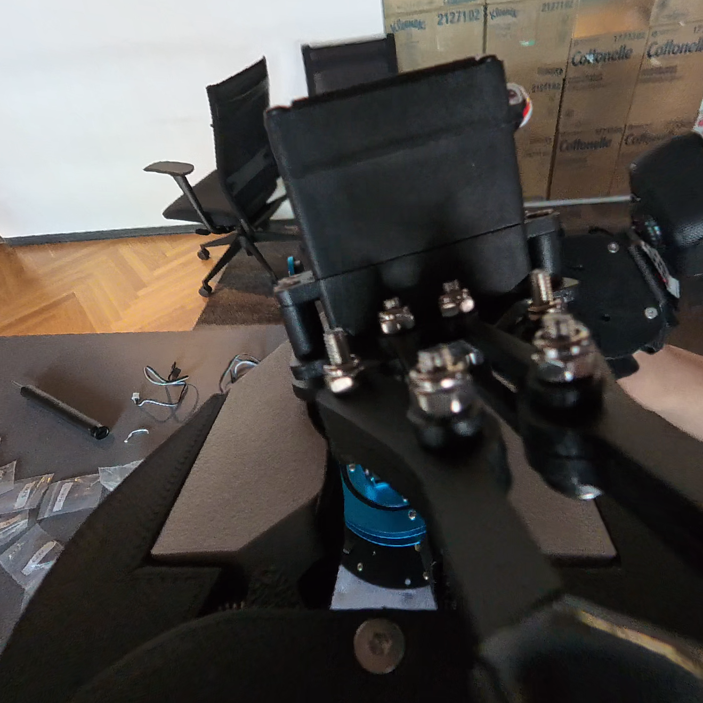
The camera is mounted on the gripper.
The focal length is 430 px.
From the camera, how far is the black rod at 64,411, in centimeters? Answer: 54.6 centimeters
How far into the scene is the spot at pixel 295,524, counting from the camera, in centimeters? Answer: 7.5 centimeters
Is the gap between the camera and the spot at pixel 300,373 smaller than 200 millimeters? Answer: yes
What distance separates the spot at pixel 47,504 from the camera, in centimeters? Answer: 47.8 centimeters
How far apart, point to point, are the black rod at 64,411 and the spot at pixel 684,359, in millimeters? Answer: 623 millimeters
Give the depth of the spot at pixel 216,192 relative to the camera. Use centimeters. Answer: 227.3 centimeters
